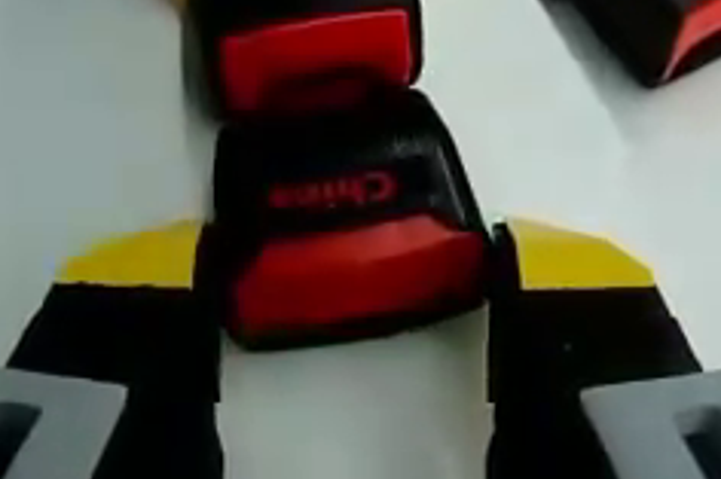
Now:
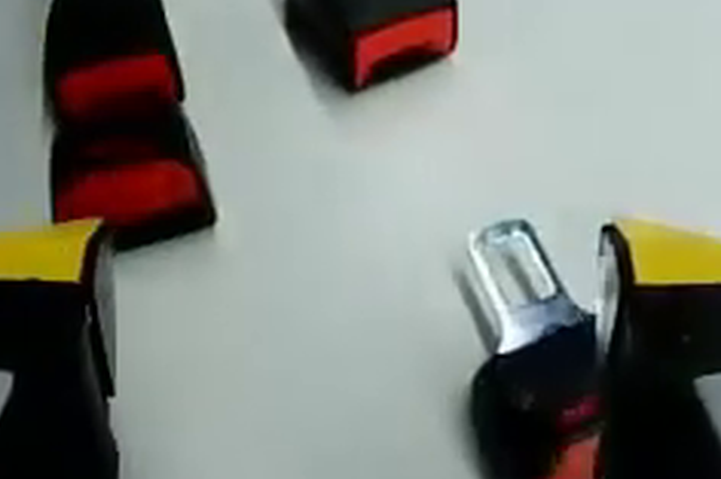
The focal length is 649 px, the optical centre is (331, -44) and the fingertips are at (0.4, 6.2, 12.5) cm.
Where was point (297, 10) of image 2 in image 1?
out of view
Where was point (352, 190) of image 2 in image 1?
[663, 224]
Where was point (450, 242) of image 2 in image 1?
out of view
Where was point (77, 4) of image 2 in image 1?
out of view
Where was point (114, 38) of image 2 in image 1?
out of view
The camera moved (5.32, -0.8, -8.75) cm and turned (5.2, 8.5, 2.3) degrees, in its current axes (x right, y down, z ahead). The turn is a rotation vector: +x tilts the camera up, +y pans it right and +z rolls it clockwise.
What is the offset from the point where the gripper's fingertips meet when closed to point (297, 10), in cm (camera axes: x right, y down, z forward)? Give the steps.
Same point in image 1: out of view, so can't triangulate
Estimated depth ~ 27.1 cm
Right of the camera = (x - centre x) * depth / focal length = (297 - 331) * 27.1 / 649 = -1.4 cm
Down from the camera = (y - centre y) * depth / focal length = (10 - (-44)) * 27.1 / 649 = 2.3 cm
From the fingertips = (right, down, depth) - fingertips = (-1.4, 2.3, 27.1) - (0.4, 6.2, 12.5) = (-1.8, -3.9, 14.6) cm
Between the fingers? no
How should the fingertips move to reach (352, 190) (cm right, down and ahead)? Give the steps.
Same point in image 1: (663, 224)
Lens distortion: too large to triangulate
Estimated depth ~ 20.9 cm
Right of the camera ~ 0.7 cm
Down from the camera ~ 7.9 cm
From the fingertips = (right, down, depth) - fingertips = (0.7, 7.9, 20.9) - (0.4, 6.2, 12.5) = (0.3, 1.7, 8.4) cm
Between the fingers? no
